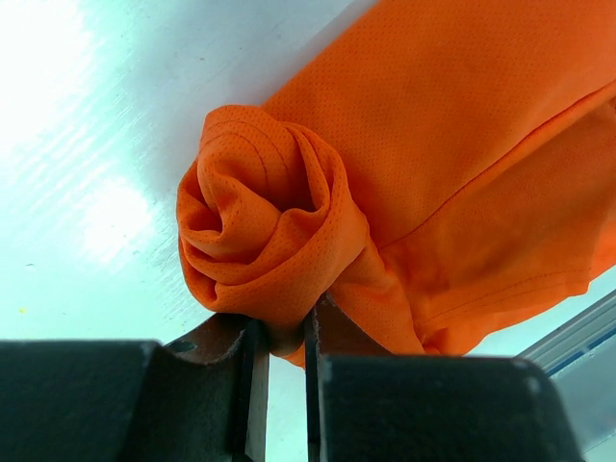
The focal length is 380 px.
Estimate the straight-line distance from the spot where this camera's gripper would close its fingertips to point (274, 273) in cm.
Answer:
4.7

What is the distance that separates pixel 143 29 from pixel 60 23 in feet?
0.06

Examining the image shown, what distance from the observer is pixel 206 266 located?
4.25 inches

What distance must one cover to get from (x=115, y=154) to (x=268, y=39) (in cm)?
5.8

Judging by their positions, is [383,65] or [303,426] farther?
[383,65]

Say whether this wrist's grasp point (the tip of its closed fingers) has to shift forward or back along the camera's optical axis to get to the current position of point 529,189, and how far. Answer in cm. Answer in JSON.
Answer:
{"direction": "forward", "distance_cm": 2.4}

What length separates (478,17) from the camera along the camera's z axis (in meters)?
0.12

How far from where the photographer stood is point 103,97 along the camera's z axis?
4.16 inches

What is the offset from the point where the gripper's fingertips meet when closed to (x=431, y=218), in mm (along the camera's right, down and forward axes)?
(60, -24, 14)

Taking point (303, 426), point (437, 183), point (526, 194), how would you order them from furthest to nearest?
point (526, 194), point (437, 183), point (303, 426)

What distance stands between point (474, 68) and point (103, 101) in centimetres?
11.9

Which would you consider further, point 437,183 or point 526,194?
point 526,194

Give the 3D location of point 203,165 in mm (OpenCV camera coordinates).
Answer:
(-28, -18, 101)

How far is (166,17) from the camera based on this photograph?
9.9 cm

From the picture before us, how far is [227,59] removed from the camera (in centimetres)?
11.0

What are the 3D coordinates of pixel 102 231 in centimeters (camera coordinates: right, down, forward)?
(-7.1, -0.1, 13.0)

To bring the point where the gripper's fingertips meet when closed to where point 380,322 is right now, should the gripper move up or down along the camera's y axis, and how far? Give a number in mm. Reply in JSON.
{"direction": "down", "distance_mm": 23}

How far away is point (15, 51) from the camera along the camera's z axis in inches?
3.68

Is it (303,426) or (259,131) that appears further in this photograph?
(259,131)

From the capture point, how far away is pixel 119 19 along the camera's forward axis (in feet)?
0.32

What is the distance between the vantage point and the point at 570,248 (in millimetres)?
197

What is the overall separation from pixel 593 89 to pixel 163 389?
181mm

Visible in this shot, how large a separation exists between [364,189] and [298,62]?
0.05 m

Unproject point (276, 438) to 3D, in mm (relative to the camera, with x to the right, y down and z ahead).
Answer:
(-21, 147, 268)

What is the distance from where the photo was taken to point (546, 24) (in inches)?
4.87

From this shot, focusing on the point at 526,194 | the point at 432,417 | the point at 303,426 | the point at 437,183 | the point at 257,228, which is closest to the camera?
the point at 432,417

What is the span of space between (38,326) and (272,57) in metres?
0.14
